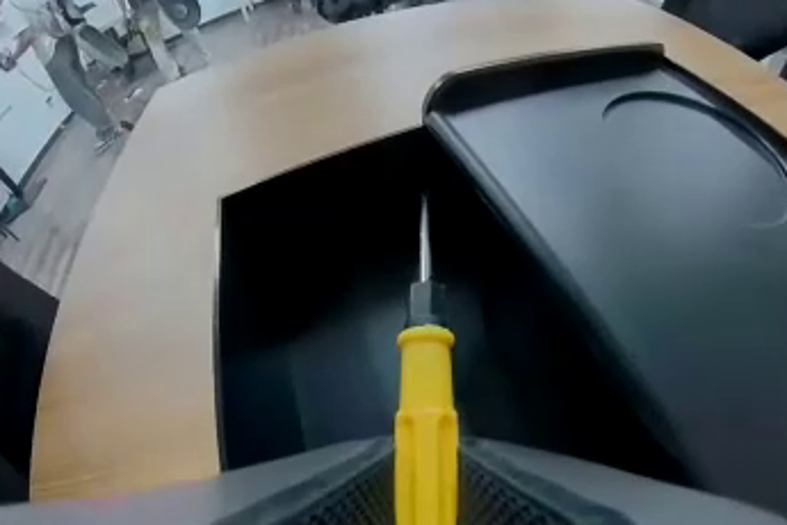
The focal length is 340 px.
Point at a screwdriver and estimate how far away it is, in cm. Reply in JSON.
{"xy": [425, 464], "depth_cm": 10.3}
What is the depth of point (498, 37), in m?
0.36
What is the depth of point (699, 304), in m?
0.07
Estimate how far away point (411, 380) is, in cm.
11.5
